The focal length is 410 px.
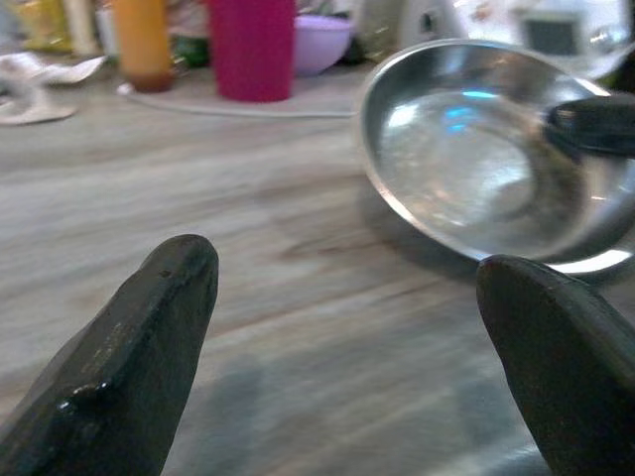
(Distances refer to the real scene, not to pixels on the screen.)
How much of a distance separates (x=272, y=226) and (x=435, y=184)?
91mm

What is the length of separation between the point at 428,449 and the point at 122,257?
0.498ft

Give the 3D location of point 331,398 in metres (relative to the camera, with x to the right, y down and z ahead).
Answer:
(0.004, 0.053, 0.132)

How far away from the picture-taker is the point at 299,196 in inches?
9.73

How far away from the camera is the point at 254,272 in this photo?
18.4 cm

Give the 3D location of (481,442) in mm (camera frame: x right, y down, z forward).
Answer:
(49, 63, 123)

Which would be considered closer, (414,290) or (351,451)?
(351,451)

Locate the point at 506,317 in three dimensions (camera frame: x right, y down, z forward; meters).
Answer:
(0.040, 0.018, 0.087)

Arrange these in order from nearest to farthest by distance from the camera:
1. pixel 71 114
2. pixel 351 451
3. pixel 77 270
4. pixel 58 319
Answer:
pixel 351 451 → pixel 58 319 → pixel 77 270 → pixel 71 114

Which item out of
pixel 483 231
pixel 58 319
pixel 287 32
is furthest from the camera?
pixel 287 32

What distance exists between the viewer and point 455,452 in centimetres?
12.0

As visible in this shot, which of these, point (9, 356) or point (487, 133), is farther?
point (487, 133)

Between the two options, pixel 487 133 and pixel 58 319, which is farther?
pixel 487 133

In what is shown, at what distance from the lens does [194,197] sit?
243mm

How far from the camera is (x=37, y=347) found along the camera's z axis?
14.0 cm

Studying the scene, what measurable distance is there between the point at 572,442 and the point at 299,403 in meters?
0.082

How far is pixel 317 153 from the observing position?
31.6cm

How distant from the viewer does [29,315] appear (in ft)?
0.497

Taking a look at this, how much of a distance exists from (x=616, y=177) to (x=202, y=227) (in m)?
0.221

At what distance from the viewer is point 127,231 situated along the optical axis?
20.6cm

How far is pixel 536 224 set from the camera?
0.208 meters

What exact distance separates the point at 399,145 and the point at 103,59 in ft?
1.419

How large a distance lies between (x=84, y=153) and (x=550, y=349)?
31.4 centimetres
